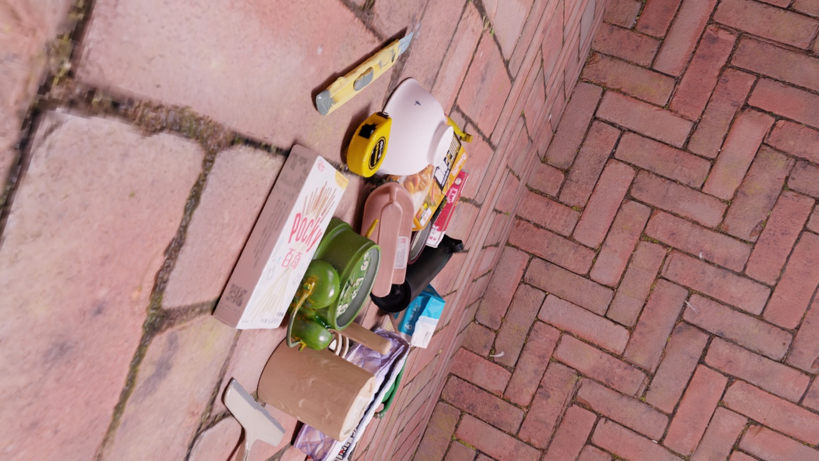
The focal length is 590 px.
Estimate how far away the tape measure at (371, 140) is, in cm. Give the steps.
Endpoints: (382, 112), (355, 174)
True span ≈ 6.8 cm
Apparent span = √((382 − 355)² + (174 − 112)²) = 68 px
Depth = focal length × true span ÷ apparent span = 590 × 6.8 ÷ 68 = 59.0 cm
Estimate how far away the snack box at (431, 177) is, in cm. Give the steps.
Endpoints: (446, 116), (414, 230)
True span ≈ 15.6 cm
Apparent span = √((446 − 414)² + (230 − 116)²) = 118 px
Depth = focal length × true span ÷ apparent span = 590 × 15.6 ÷ 118 = 78.0 cm
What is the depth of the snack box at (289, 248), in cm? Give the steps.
Endpoints: (322, 156), (238, 328)
True span ≈ 16.7 cm
Apparent span = √((322 − 238)² + (328 − 156)²) = 191 px
Depth = focal length × true span ÷ apparent span = 590 × 16.7 ÷ 191 = 51.6 cm
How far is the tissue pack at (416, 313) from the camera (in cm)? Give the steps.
Endpoints: (400, 335), (444, 301)
True span ≈ 9.6 cm
Apparent span = √((444 − 400)² + (335 − 301)²) = 56 px
Depth = focal length × true span ÷ apparent span = 590 × 9.6 ÷ 56 = 101.1 cm
